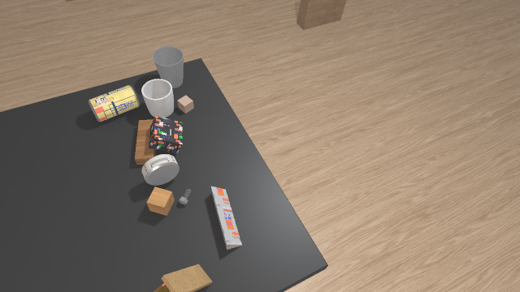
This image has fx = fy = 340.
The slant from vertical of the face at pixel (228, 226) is 46°.
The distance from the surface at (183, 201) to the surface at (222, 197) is 0.093 meters.
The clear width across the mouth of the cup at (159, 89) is 0.073 meters.
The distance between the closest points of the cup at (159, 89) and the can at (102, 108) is 0.017 meters.
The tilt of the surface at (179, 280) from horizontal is 50°.
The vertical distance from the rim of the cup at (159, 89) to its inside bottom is 0.077 meters.
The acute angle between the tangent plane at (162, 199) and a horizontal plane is 1°.
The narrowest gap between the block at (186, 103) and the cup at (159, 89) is 0.010 meters.
